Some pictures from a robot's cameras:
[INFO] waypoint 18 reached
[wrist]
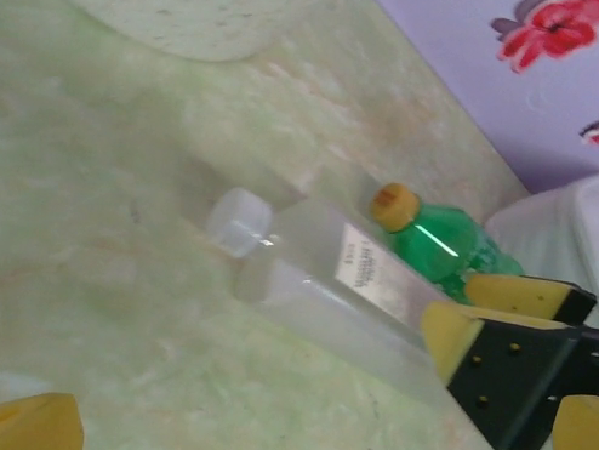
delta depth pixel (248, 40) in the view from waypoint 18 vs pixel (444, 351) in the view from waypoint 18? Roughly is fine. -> Roughly 6 centimetres.
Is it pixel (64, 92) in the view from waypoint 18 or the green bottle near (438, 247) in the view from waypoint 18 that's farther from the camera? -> The green bottle near (438, 247) in the view from waypoint 18.
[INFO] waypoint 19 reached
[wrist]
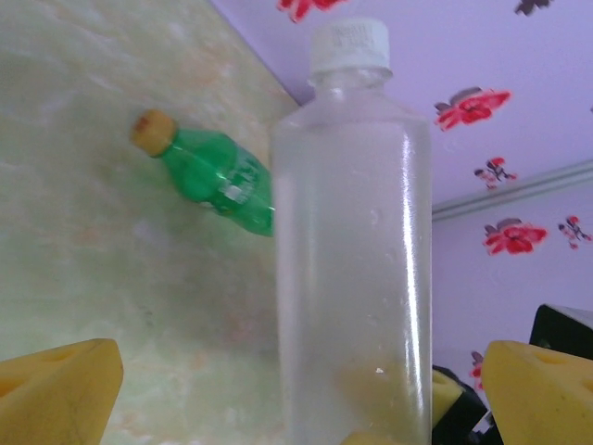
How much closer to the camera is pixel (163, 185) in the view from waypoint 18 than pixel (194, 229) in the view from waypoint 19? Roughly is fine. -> 7 centimetres.
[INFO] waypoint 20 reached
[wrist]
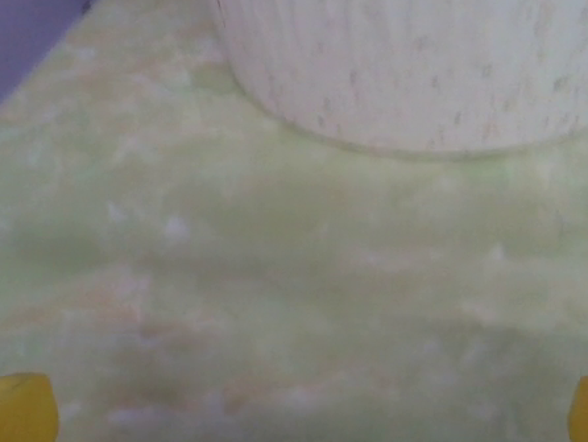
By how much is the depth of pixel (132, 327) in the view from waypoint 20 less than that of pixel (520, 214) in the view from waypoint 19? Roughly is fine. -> 61 centimetres.
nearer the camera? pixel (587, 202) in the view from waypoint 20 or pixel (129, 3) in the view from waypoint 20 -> Pixel (587, 202) in the view from waypoint 20.
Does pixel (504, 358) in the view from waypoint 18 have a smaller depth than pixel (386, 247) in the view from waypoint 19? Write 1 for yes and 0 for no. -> 0
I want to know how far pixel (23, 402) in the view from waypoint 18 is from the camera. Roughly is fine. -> Roughly 8 centimetres.
